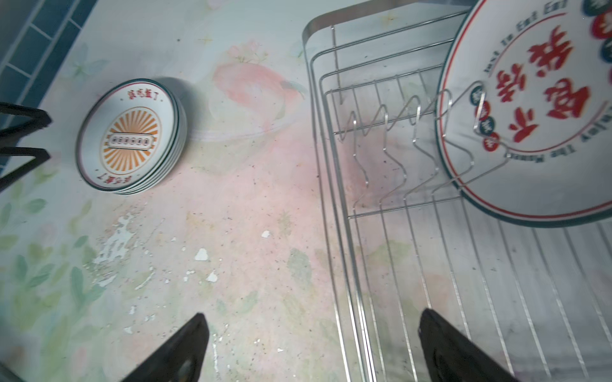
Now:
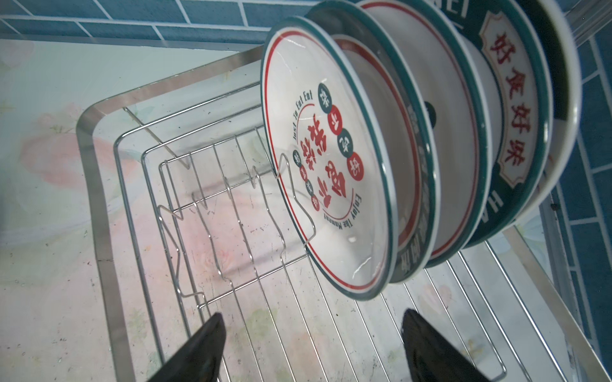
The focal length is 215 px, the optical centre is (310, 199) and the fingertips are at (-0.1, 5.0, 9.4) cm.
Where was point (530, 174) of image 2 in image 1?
out of view
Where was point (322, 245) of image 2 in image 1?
[490, 186]
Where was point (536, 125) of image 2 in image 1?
out of view
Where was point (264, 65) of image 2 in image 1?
out of view
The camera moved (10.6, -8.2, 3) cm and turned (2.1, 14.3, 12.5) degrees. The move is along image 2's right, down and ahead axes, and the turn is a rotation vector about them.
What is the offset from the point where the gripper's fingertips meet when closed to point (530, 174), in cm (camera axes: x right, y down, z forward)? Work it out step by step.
Same point in image 1: out of view, so can't triangulate
Depth by eye ~ 10.8 cm
Right of the camera = (x - centre x) * depth / focal length = (530 - 310) * 10.8 / 215 = 11.1 cm
Down from the camera = (y - centre y) * depth / focal length = (174 - 199) * 10.8 / 215 = -1.3 cm
From the fingertips = (right, down, depth) - fingertips = (11.1, -1.3, 10.8) - (-0.1, 5.0, 9.4) = (11.2, -6.3, 1.4) cm
Is that point where the fingertips would close? no
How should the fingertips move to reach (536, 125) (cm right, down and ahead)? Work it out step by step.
Same point in image 1: out of view, so can't triangulate
Depth by eye ~ 10.2 cm
Right of the camera ~ 10.7 cm
Down from the camera ~ -3.3 cm
From the fingertips = (right, down, depth) - fingertips = (10.7, -3.3, 10.2) - (-0.1, 5.0, 9.4) = (10.8, -8.3, 0.8) cm
Is that point where the fingertips would close? no
